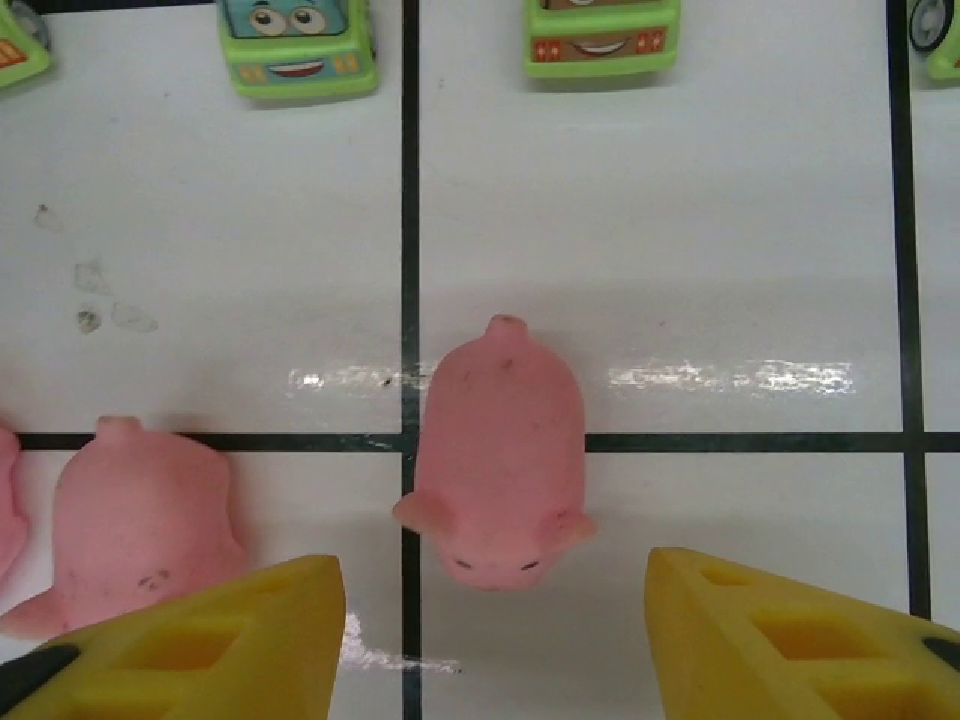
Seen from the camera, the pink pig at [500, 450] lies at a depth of 10cm.
